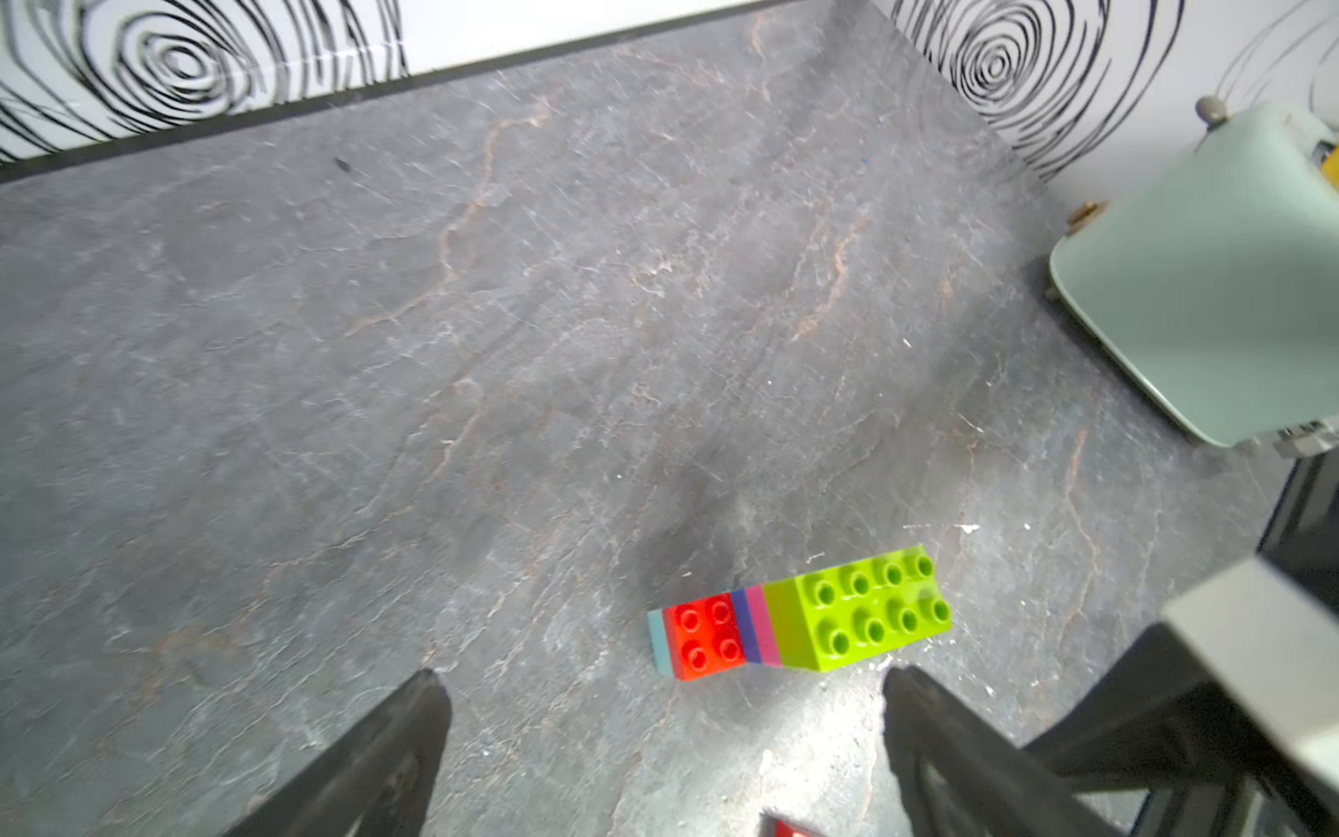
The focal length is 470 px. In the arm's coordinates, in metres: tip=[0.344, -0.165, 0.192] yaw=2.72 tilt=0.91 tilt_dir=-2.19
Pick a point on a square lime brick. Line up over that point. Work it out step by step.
Square lime brick: at (862, 608)
Going straight down, the gripper lands at: (585, 658)
Offset right in the image ≈ 0.093 m
Offset up in the image ≈ 0.018 m
Image right, in the arm's axes = (cos(yaw), sin(yaw)) = (cos(2.72), sin(2.72)) = (-0.912, 0.409)
Image up, in the arm's axes = (-sin(yaw), cos(yaw)) = (-0.409, -0.912)
Move = offset right · image right + offset up · image up = 0.093 · (-0.912, 0.409) + 0.018 · (-0.409, -0.912) = (-0.092, 0.022) m
Goal = tip + move = (0.344, -0.165) + (-0.092, 0.022) = (0.252, -0.143) m
Length of the move = √((-0.092)² + 0.022²) = 0.095 m
Lined up before the move (within 0.02 m)? 0.095 ≥ 0.02, so no
